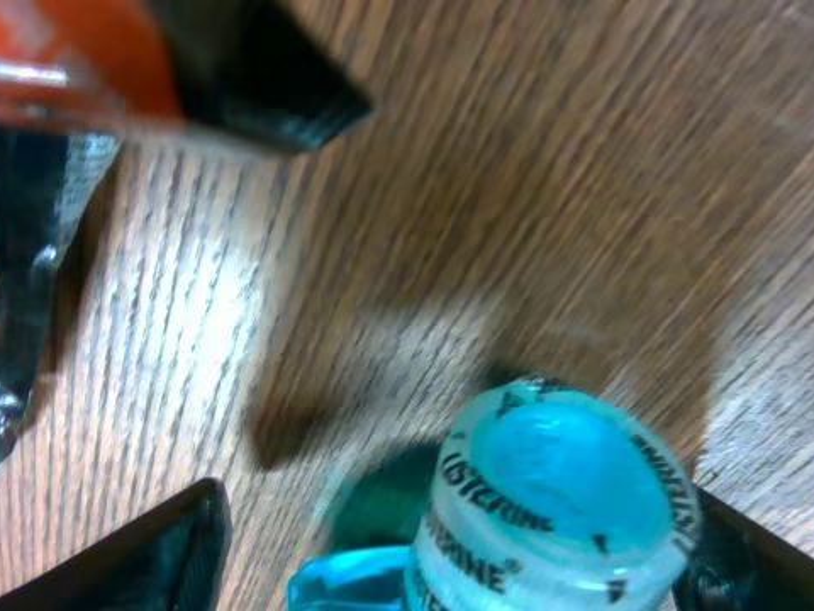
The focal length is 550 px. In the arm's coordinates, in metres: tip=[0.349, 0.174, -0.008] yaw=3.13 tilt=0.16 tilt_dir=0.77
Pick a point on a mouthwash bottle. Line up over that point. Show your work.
Mouthwash bottle: at (562, 520)
Where the gripper would land: (448, 480)
Offset right in the picture ≈ 0.017 m
Offset up in the picture ≈ 0.026 m (as if seen from straight overhead; perspective puts the point's pixel below the landing spot)
Picture right, in the arm's axes = (cos(yaw), sin(yaw)) = (cos(3.13), sin(3.13)) = (-1.000, 0.012)
Picture up, in the arm's axes = (-sin(yaw), cos(yaw)) = (-0.012, -1.000)
Move = offset right * picture right + offset up * picture up = 0.017 * (-1.000, 0.012) + 0.026 * (-0.012, -1.000) = (-0.017, -0.026) m
New position = tip + move = (0.349, 0.174) + (-0.017, -0.026) = (0.332, 0.148) m
Distance to move = sqrt((-0.017)^2 + (-0.026)^2) = 0.031 m
Lined up before the move (within 0.02 m)? 0.031 >= 0.02, so no
